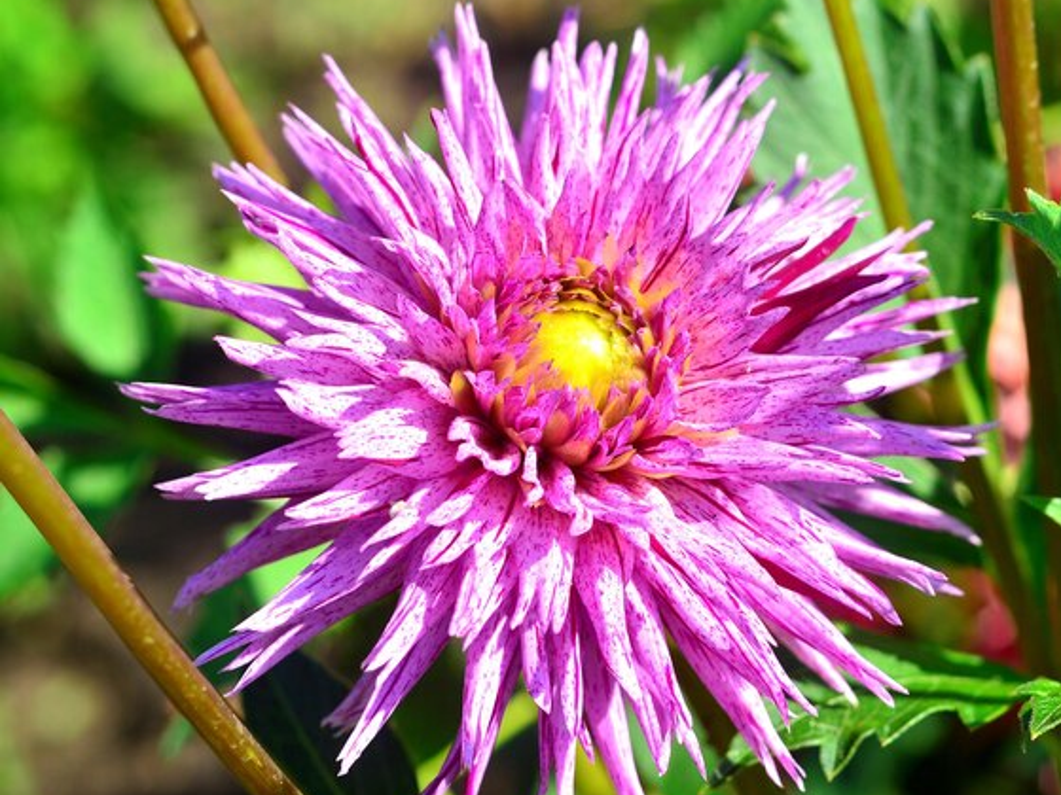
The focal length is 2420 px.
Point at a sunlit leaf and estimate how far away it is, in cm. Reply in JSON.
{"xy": [883, 722], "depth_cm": 37.4}
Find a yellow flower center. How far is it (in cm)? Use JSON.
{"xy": [584, 351], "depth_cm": 37.6}
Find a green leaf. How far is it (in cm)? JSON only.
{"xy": [916, 127], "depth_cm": 44.8}
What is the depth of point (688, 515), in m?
0.364
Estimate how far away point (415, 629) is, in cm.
34.7
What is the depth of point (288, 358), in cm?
35.2
